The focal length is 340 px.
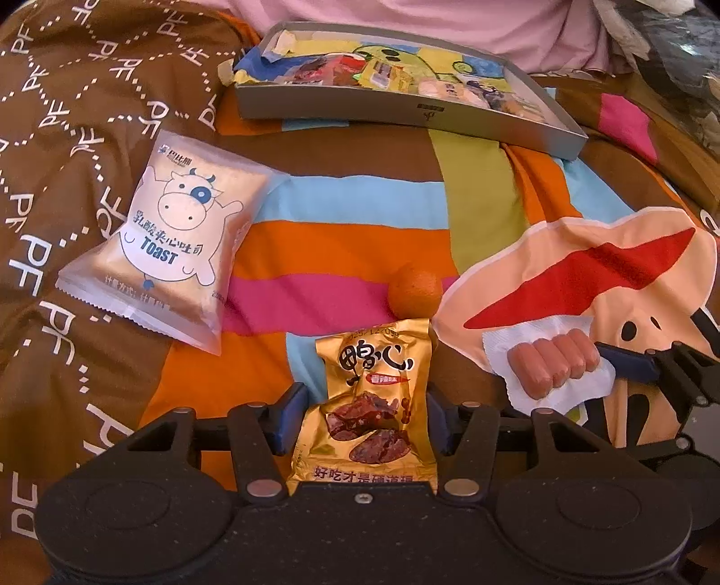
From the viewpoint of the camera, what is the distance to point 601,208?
0.882 ft

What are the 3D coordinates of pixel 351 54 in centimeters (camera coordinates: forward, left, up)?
(35.0, 1.7, 33.7)

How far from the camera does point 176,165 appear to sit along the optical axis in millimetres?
173

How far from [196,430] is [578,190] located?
36.1 centimetres

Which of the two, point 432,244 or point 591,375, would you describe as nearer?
point 591,375

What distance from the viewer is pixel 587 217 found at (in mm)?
258

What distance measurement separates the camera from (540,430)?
0.08 m

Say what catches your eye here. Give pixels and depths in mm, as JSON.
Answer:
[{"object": "cow-print toast packet", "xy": [170, 242], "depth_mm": 158}, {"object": "gold meat-snack packet", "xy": [368, 395], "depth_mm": 141}, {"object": "grey snack box", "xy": [405, 113], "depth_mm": 254}, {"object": "small orange", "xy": [414, 290], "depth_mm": 195}]

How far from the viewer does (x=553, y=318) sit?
7.71 inches

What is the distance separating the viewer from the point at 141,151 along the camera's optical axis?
18.3 centimetres

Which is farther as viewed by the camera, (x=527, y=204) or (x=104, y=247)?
(x=527, y=204)

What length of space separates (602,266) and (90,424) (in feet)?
1.17

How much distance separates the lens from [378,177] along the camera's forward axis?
240 millimetres

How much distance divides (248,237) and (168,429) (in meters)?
0.15

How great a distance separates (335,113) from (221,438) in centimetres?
26.5

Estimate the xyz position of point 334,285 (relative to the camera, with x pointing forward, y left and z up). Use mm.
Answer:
(203, 18, 15)

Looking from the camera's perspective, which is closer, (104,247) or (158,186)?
(104,247)

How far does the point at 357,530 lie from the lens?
0.05 metres
